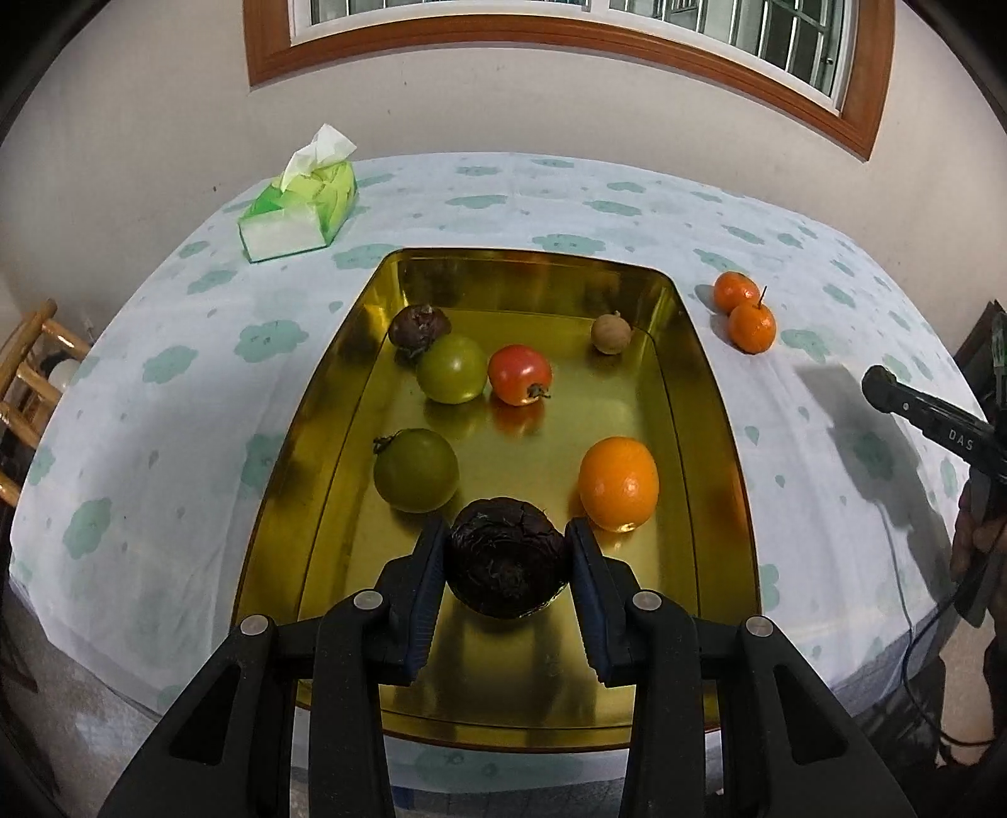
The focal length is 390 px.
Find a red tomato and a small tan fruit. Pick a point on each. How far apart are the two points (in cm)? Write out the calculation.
Red tomato: pixel (519, 373), depth ≈ 18.9 cm
Small tan fruit: pixel (610, 330), depth ≈ 21.8 cm
Gap across the image ≈ 6.2 cm
Depth gap = 21.8 − 18.9 = 2.9 cm
Distance = √(gap across the image² + depth gap²) = √(6.2² + 2.9²) = 6.8 cm
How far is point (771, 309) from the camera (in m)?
0.290
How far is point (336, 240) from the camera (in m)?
0.322
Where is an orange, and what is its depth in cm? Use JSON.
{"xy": [617, 481], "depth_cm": 14.9}
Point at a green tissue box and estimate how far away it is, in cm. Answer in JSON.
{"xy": [302, 217], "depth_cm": 28.4}
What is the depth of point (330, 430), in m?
0.168
